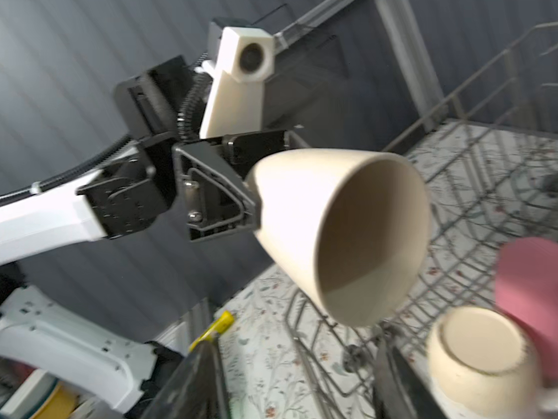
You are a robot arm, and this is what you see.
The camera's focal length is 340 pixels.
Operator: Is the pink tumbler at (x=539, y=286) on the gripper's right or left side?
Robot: right
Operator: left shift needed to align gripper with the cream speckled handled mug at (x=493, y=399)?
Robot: nope
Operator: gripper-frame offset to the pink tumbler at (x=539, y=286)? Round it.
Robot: right 21 centimetres; down 13 centimetres; forward 14 centimetres
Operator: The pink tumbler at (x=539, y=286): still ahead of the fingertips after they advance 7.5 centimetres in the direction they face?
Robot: yep
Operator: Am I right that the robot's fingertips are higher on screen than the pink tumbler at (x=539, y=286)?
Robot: nope
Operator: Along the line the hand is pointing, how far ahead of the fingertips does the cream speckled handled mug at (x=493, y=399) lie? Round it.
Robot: roughly 9 centimetres
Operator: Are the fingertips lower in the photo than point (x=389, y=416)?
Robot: nope
